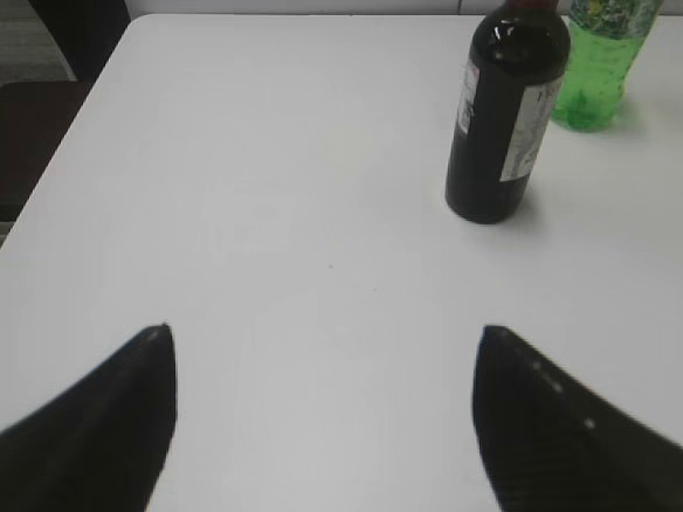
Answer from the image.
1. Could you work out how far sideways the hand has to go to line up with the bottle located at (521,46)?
0.116 m to the right
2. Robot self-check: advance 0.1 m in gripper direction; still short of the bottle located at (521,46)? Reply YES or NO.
YES
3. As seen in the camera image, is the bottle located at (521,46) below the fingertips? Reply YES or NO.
NO
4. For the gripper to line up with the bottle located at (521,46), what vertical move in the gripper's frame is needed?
0.047 m up
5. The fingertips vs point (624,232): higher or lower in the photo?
lower
